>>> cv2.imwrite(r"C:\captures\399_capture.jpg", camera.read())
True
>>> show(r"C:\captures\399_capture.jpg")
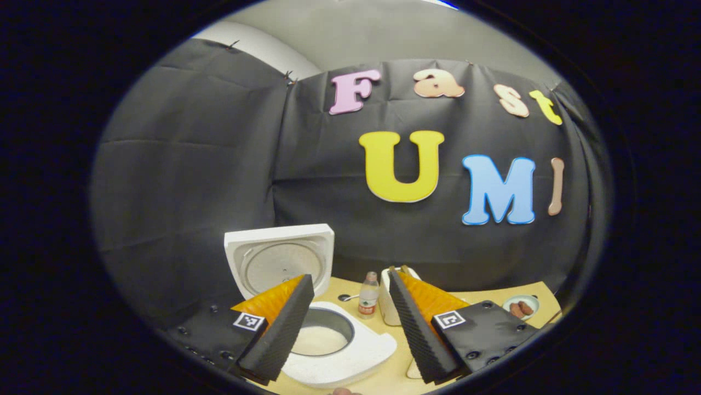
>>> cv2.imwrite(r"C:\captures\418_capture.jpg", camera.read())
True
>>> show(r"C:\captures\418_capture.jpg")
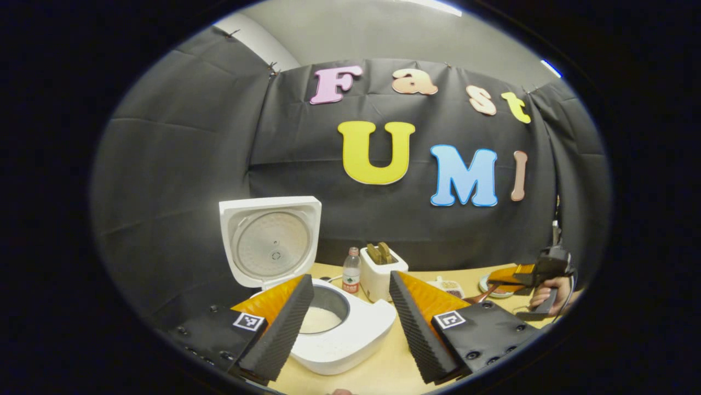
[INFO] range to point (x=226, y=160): 68 centimeters
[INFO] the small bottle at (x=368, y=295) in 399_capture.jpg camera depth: 51 centimeters
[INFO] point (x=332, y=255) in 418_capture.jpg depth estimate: 85 centimeters
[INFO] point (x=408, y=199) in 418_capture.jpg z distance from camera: 76 centimeters
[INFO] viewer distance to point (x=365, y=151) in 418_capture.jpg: 77 centimeters
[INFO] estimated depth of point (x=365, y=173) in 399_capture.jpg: 74 centimeters
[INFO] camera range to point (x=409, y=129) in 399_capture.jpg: 66 centimeters
